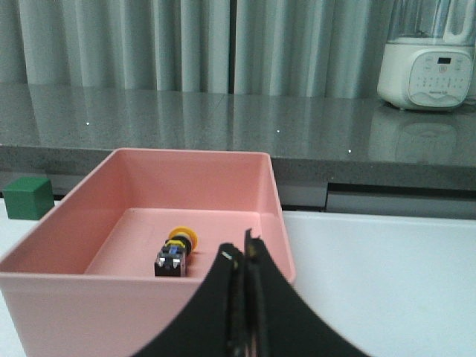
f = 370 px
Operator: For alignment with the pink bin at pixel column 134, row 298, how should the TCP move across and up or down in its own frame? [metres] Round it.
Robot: left by 0.08 metres; down by 0.12 metres
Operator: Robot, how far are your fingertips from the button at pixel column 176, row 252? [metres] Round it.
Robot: 0.32 metres
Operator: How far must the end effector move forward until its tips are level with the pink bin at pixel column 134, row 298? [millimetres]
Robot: 136 millimetres
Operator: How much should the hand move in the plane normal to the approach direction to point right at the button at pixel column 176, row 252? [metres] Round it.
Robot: left by 0.07 metres; down by 0.17 metres
